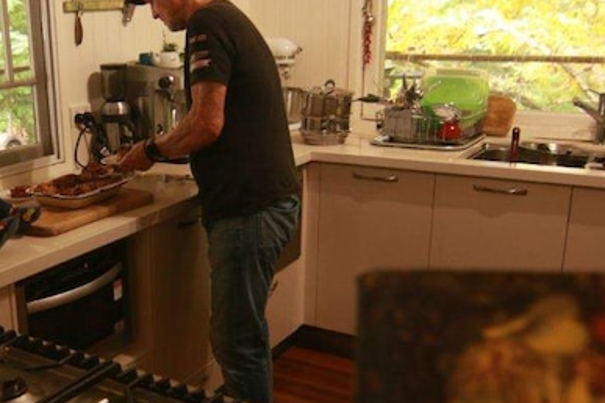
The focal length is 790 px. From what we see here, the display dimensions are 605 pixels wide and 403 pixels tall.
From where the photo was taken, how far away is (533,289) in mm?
483

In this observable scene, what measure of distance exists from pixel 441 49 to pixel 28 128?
1.88 m

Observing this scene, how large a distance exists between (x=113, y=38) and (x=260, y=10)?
3.32 ft

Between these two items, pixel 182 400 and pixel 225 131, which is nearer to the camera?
pixel 182 400

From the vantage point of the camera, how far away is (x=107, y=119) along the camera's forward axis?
279 centimetres

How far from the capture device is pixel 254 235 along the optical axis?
2309 millimetres

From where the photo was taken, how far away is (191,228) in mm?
2572

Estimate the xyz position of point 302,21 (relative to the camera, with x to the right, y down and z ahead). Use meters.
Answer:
(-0.02, -0.82, 3.74)

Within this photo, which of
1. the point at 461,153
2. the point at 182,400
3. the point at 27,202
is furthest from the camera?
the point at 461,153

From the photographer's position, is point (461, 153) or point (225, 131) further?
point (461, 153)

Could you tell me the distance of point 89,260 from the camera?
2137 mm

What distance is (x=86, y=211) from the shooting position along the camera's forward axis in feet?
7.09

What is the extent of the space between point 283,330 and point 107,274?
1.17 metres

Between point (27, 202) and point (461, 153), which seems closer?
point (27, 202)

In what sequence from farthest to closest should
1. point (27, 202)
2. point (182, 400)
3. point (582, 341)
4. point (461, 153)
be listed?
point (461, 153), point (27, 202), point (182, 400), point (582, 341)

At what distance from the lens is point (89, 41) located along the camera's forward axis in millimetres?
2867

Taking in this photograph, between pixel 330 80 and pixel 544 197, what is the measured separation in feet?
3.95

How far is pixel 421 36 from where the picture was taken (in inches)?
146

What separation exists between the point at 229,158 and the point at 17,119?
0.90m

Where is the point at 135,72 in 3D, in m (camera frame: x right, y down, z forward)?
(-0.61, -0.47, 2.86)

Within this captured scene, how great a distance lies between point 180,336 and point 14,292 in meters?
0.82

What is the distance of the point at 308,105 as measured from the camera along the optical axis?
3.33 m

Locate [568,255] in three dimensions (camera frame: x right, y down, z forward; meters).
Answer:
(0.89, 0.19, 2.86)
